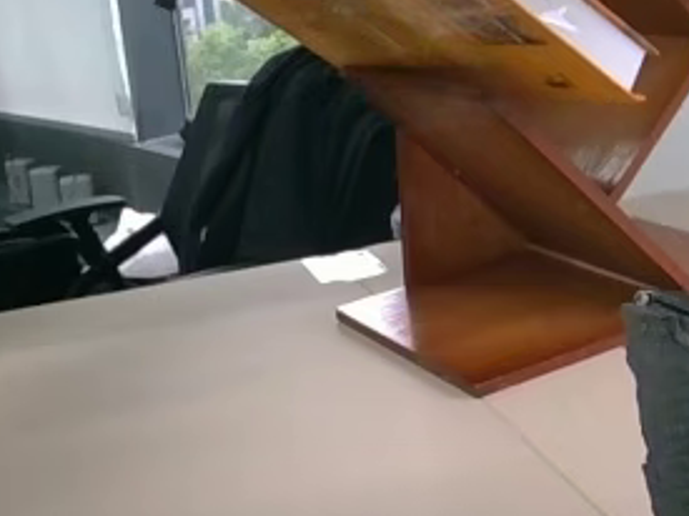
Does the spot at [429, 83] or the shelf board at pixel [527, 254] sit farther from the camera?
A. the spot at [429, 83] B. the shelf board at pixel [527, 254]
Answer: B
Please identify which of the spot at [680, 41] and the spot at [547, 512] is nearest the camera.
A. the spot at [547, 512] B. the spot at [680, 41]
Answer: A
How far away does the spot at [367, 397] sit from the point where this was shot?
A. 23.1 inches B. 38.0 inches C. 62.6 inches D. 14.0 inches
Answer: A
What is the distance between the camera and the spot at [582, 374]?
A. 37.7 inches B. 23.1 inches
Answer: B
Of the spot at [354, 33] and the spot at [364, 321], which has the smaller depth?
A. the spot at [354, 33] B. the spot at [364, 321]
Answer: A
how far away is the shelf board at pixel [527, 254] from the spot at [547, 512]
A. 12.3 inches B. 6.2 inches C. 3.1 inches D. 24.7 inches
Answer: A
What is the direct line distance between the spot at [680, 41] and the spot at [364, 321]?
A. 10.3 inches B. 6.9 inches
Answer: A
